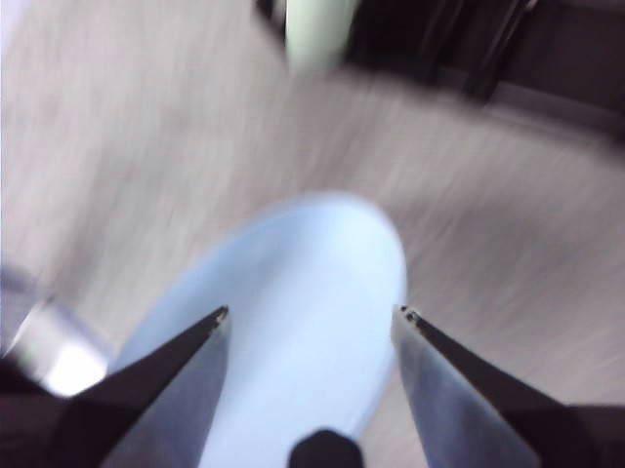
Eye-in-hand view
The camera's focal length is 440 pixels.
Operator: How far is the rack at pixel column 547, row 50 from where the picture was taken?
Robot: 0.350 meters.
Operator: Tell me how far it is between the green plate at pixel column 317, row 33 and the spot at column 407, row 49.
Robot: 0.098 meters.
Operator: What depth would a depth sensor at the camera report for the green plate at pixel column 317, row 33?
Robot: 0.329 meters.
Operator: Let me know the depth of the blue plate at pixel column 304, row 264.
Robot: 0.319 meters.
Operator: Is the spot at column 486, row 397 out past 0.11 meters from the camera? (Y/N)
Robot: N.
